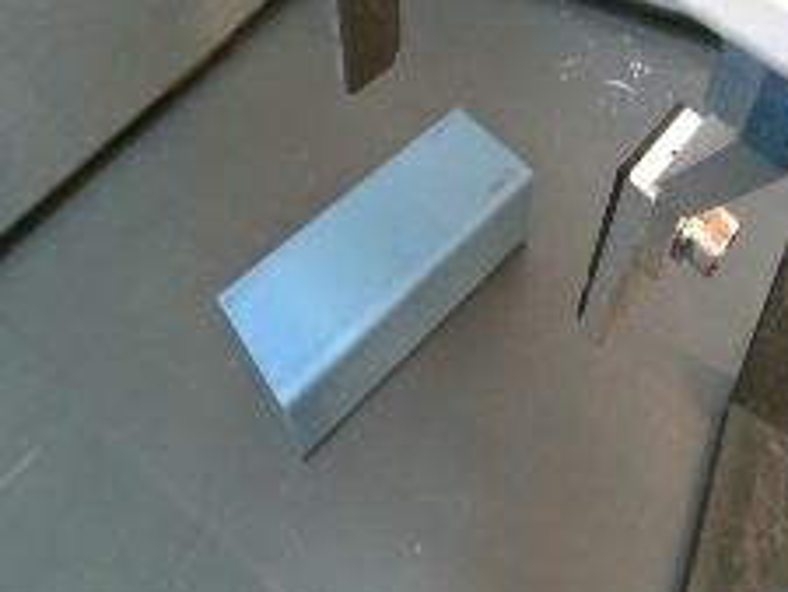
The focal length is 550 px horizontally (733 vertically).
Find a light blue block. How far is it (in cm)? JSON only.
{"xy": [341, 303], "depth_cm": 16.2}
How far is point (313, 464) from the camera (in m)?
0.17
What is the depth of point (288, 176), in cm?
22.9
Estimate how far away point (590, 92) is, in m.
0.25
